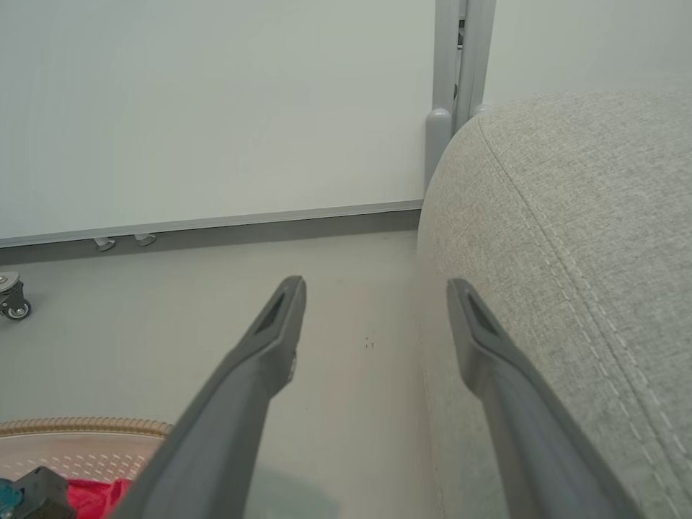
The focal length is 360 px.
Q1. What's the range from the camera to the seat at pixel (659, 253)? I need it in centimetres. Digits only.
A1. 12.0

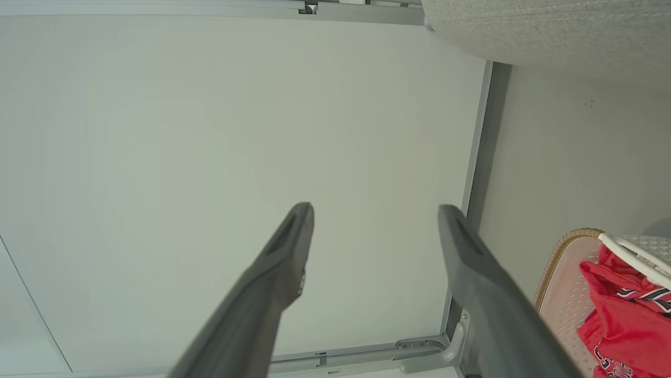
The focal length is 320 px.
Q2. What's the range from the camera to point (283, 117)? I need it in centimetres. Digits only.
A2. 72.4

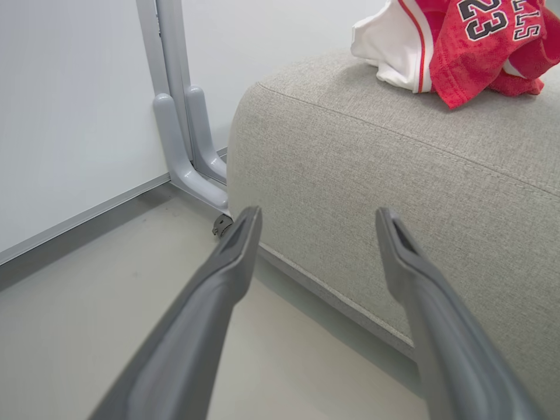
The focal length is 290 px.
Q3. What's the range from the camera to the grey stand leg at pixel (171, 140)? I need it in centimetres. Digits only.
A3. 57.0

